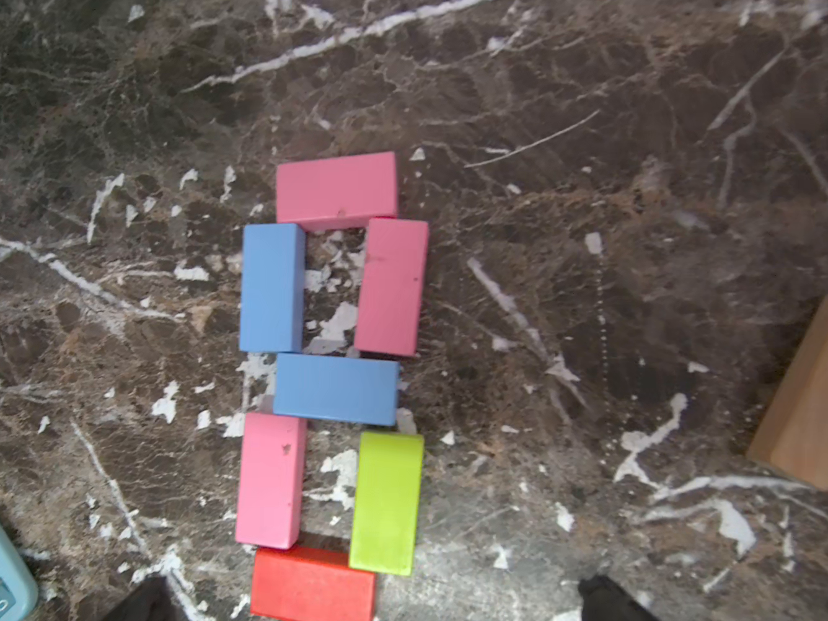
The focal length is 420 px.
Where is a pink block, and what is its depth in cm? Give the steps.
Position in the image: (331, 194)
Endpoints: (276, 199), (397, 187)
Apparent size = √((397 - 276)² + (199 - 187)²) = 122 px
Real size ≈ 6.1 cm
Depth = focal length × real size / apparent size = 420 × 6.1 / 122 = 21.0 cm
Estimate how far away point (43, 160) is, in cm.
25.3
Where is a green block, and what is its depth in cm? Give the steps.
Position in the image: (385, 498)
Endpoints: (355, 500), (418, 506)
Apparent size = √((418 - 355)² + (506 - 500)²) = 63 px
Real size ≈ 2.9 cm
Depth = focal length × real size / apparent size = 420 × 2.9 / 63 = 19.3 cm
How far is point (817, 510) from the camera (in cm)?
18.0
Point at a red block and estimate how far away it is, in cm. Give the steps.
Position in the image: (306, 586)
Endpoints: (254, 575), (373, 598)
Apparent size = √((373 - 254)² + (598 - 575)²) = 121 px
Real size ≈ 6.0 cm
Depth = focal length × real size / apparent size = 420 × 6.0 / 121 = 20.8 cm
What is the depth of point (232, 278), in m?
0.229
